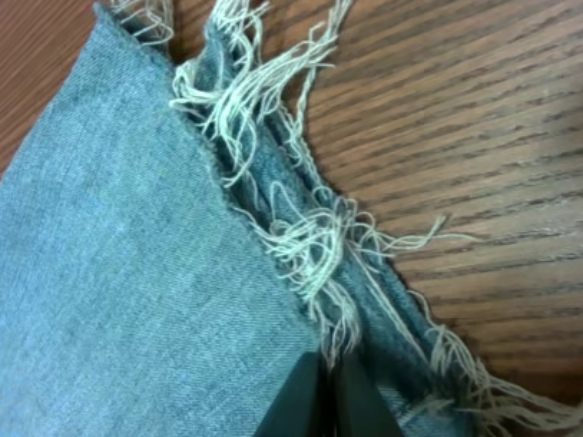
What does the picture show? Blue denim fabric with frayed, pale-threaded edges lies on a brown wood-grain surface, with dark gripper tips at the bottom.
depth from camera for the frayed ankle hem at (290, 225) about 11.3 centimeters
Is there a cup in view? No, there's no cup.
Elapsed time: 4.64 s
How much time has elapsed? The elapsed time is 4.64 s.
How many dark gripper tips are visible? There are two dark gripper tips.
